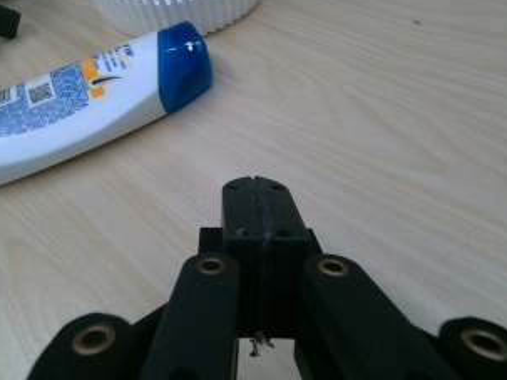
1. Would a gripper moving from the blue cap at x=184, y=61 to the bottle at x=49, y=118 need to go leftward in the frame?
yes
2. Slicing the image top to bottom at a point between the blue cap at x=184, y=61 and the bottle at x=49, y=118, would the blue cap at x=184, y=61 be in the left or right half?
right
